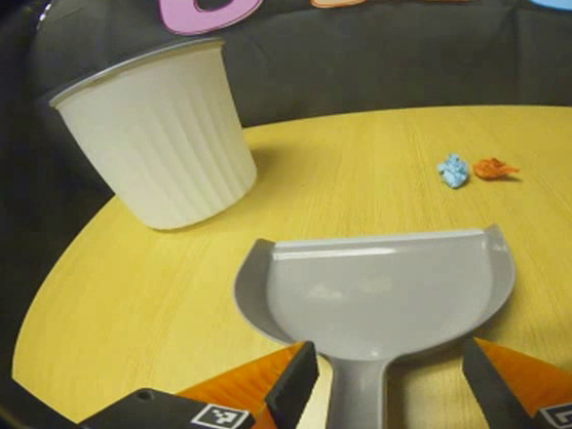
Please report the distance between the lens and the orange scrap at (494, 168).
I'd estimate 317 millimeters.
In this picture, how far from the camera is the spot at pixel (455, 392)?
Roughly 142 millimeters from the viewpoint.
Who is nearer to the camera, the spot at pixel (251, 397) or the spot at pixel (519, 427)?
Closer: the spot at pixel (519, 427)
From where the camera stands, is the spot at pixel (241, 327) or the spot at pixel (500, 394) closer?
The spot at pixel (500, 394) is closer to the camera.
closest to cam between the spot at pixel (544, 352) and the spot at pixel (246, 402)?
The spot at pixel (246, 402).
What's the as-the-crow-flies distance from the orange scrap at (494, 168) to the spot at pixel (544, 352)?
Close to 256 millimeters.
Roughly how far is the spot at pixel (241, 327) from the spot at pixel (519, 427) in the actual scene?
approx 211 millimeters
